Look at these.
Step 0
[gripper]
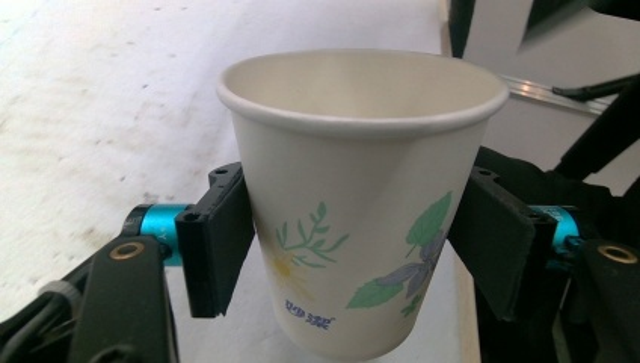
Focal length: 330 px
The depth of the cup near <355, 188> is 6.3 cm.
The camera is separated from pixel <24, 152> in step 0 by 17.8 cm.
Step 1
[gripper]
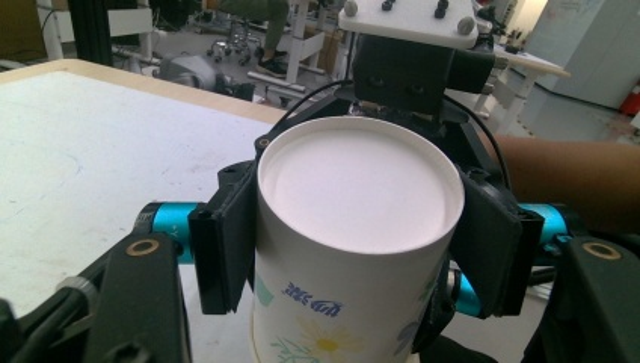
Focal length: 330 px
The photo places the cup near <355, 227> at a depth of 7.0 cm.
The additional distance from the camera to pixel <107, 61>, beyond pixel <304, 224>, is 111.3 cm.
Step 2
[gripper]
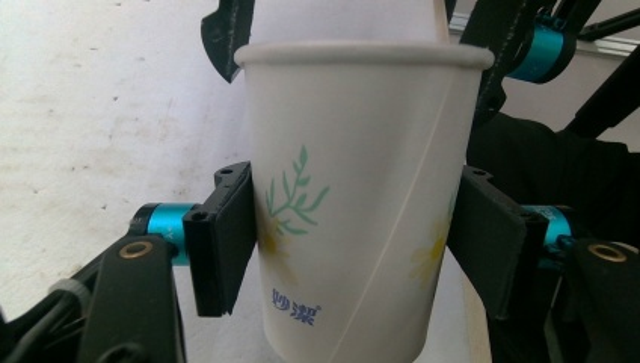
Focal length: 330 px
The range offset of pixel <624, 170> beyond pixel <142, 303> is 24.6 cm.
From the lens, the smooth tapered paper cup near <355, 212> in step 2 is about 6.5 cm away.
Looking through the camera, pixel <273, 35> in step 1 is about 289.7 cm away.
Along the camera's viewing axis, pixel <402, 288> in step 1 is 6.9 cm out.
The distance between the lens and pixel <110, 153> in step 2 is 17.7 cm.
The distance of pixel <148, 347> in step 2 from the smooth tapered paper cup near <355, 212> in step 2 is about 4.0 cm.
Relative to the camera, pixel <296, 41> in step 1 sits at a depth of 252.8 cm.
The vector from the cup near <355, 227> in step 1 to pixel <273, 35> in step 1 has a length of 313.4 cm.
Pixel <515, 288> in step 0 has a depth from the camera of 7.5 cm.
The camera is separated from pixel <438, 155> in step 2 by 6.4 cm.
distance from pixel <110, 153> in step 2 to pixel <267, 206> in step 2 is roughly 14.5 cm
